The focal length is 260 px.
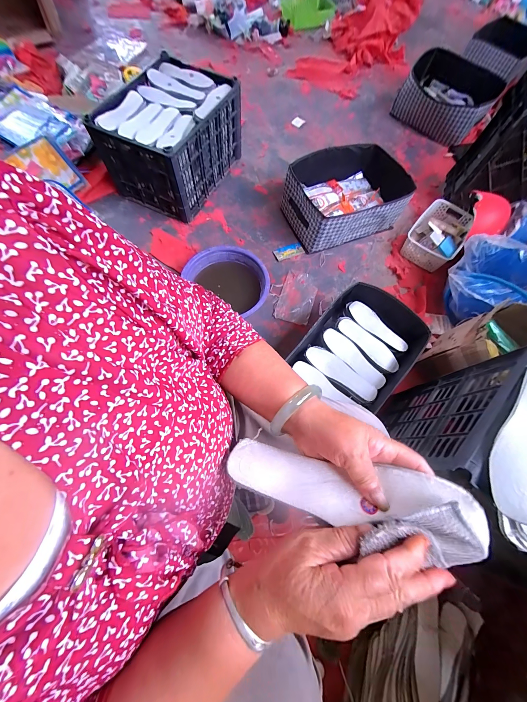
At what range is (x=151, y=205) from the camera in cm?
115.2

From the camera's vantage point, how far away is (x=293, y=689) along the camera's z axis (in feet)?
0.94

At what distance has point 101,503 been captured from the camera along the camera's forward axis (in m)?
0.18

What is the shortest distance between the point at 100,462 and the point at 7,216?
6.01 inches

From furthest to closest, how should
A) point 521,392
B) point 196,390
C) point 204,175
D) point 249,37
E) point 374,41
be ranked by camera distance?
point 249,37 → point 374,41 → point 204,175 → point 521,392 → point 196,390

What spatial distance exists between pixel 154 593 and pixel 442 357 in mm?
885

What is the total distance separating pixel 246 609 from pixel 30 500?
0.17 metres

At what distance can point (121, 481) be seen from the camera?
0.18 meters

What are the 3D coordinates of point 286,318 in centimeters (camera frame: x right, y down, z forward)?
(8.7, -12.2, 96.6)

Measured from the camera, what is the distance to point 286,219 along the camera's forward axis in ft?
3.68

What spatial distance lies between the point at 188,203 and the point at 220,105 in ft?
1.26

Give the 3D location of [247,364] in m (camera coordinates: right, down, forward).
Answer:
(-0.020, 0.017, 0.315)

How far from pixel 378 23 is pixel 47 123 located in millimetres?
1963

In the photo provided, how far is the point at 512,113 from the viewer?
0.89m

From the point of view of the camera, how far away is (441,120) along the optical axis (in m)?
1.32

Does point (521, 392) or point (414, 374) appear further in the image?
point (414, 374)

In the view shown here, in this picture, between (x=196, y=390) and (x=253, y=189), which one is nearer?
(x=196, y=390)

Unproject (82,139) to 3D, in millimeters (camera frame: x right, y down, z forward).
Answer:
(-823, -961, 1181)

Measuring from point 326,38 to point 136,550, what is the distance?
2583 millimetres

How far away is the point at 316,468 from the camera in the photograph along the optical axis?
27.4 cm

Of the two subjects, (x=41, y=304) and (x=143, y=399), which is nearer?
(x=41, y=304)

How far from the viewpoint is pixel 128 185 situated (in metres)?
1.11

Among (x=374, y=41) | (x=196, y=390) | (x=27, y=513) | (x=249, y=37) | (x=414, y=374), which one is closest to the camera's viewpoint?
(x=27, y=513)
